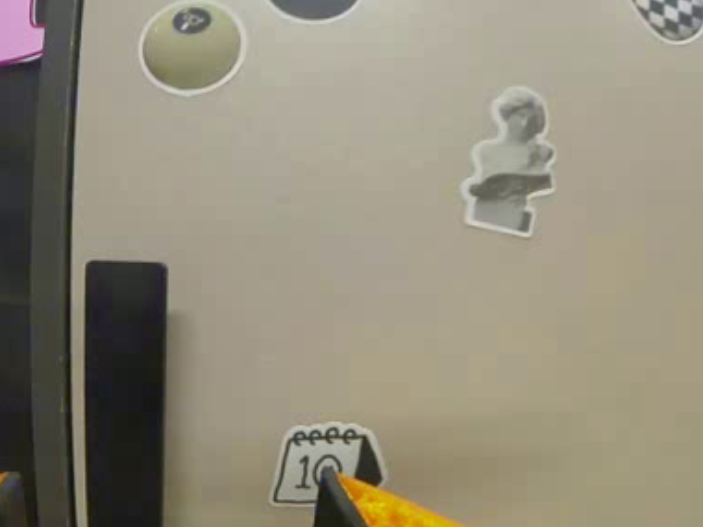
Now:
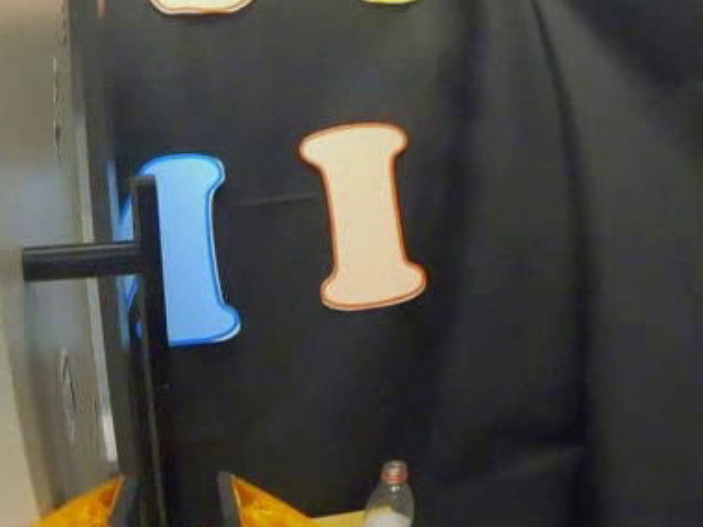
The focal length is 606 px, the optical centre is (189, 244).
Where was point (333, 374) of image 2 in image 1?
hidden
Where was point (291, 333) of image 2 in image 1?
hidden
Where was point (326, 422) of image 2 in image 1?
hidden
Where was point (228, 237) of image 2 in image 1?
hidden
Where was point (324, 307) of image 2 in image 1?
hidden
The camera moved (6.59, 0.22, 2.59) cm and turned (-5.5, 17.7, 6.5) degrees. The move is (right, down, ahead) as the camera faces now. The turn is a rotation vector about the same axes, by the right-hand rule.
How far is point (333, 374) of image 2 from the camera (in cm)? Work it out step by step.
In image 1: hidden, so can't triangulate
Depth by eye ≈ 111.9 cm
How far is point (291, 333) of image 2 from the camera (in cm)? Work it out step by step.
In image 1: hidden, so can't triangulate
Depth by eye ≈ 112.4 cm
